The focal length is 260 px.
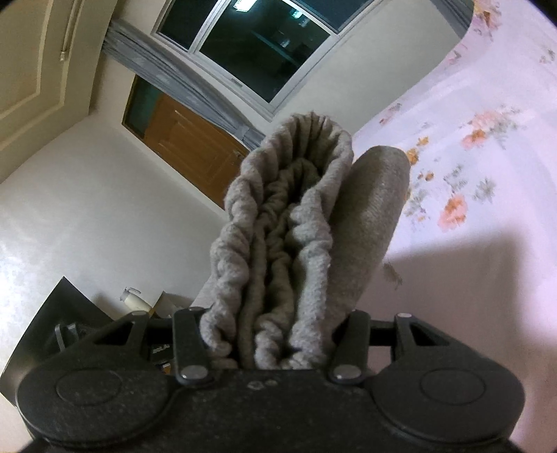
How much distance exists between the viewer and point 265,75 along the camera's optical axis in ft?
5.84

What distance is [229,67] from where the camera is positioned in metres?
1.81

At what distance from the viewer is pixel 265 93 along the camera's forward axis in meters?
1.89

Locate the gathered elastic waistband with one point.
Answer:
(285, 216)

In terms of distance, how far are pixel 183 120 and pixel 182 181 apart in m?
0.76

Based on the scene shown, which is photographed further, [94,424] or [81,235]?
[81,235]

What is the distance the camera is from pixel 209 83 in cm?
189.0

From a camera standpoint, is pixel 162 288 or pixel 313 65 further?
pixel 162 288

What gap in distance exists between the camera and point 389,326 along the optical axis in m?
0.09

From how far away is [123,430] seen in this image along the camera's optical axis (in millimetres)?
33

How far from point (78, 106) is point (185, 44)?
1.49 meters

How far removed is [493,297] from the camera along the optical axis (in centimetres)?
18.9

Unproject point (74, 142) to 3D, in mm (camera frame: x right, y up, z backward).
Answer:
(-2216, 1060, -2126)

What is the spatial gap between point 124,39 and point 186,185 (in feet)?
5.82

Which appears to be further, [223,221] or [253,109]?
[223,221]

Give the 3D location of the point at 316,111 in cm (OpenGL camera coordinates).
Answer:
(32.9, 95.0, -178.8)

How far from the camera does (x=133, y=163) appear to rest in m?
2.51

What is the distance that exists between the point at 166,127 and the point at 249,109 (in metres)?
0.98
